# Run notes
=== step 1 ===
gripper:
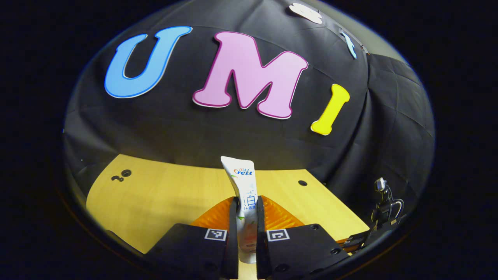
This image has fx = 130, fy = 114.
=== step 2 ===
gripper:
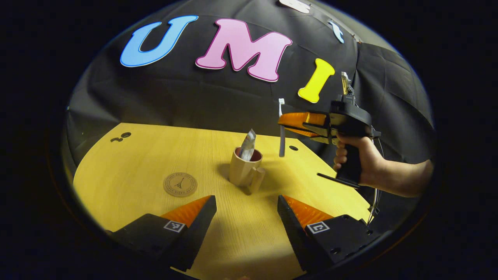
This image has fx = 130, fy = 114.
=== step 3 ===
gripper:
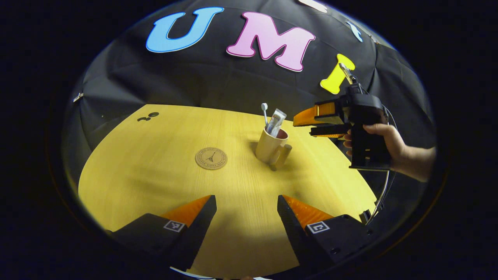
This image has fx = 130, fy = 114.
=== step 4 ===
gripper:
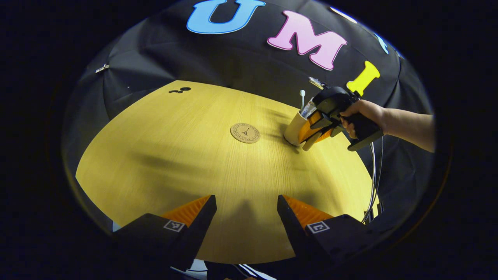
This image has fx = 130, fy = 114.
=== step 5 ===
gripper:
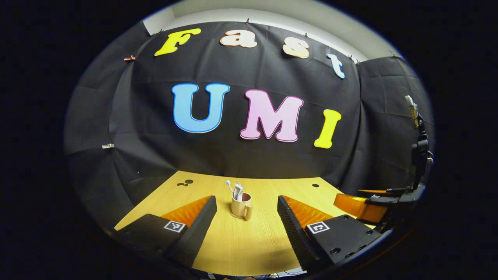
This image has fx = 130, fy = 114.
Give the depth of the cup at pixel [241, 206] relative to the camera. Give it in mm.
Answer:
Approximately 414 mm.
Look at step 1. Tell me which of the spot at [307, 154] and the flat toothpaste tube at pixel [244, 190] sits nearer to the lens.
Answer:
The flat toothpaste tube at pixel [244, 190].
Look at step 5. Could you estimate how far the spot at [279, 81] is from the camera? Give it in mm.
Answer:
Approximately 651 mm.
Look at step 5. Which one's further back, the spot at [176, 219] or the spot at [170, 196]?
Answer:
The spot at [170, 196].
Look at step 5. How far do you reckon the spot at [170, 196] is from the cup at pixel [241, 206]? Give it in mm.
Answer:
Approximately 363 mm.
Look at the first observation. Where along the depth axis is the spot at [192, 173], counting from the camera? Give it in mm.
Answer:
Approximately 472 mm.
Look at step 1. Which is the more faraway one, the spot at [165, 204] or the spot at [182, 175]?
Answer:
The spot at [182, 175].
